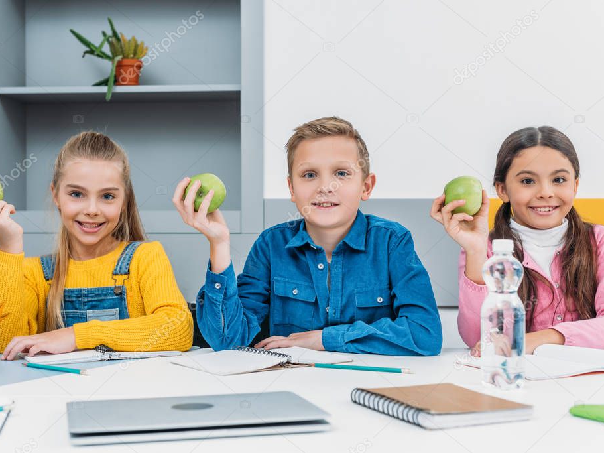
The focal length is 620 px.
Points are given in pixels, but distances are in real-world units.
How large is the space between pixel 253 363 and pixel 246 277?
0.58 m

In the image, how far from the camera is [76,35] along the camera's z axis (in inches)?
90.7

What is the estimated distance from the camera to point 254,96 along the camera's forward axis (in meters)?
2.26

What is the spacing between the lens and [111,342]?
137cm

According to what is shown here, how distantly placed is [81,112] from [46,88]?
0.25 metres

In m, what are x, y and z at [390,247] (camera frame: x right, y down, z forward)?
(0.23, 0.05, 1.59)

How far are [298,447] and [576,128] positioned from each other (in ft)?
6.48

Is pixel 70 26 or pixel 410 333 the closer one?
pixel 410 333

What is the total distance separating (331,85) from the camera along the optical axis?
7.46ft

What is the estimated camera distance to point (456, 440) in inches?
26.1

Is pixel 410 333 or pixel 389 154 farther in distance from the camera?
pixel 389 154

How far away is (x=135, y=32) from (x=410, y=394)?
7.02 feet

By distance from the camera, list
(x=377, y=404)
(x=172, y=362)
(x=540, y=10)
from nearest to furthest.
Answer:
(x=377, y=404) < (x=172, y=362) < (x=540, y=10)

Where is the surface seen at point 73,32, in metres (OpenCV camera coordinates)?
(-0.86, -0.72, 2.31)

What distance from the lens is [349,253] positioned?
5.30 ft

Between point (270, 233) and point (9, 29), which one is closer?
point (270, 233)

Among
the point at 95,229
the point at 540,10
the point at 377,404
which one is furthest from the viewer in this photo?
the point at 540,10

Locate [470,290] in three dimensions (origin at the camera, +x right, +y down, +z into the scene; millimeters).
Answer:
(390, 147, 1442)

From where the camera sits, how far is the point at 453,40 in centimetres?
226

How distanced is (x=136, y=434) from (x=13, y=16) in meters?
2.29

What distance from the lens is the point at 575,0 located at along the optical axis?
224 cm

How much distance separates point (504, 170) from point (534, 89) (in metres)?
0.66

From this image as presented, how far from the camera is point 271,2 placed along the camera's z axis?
2.26 meters
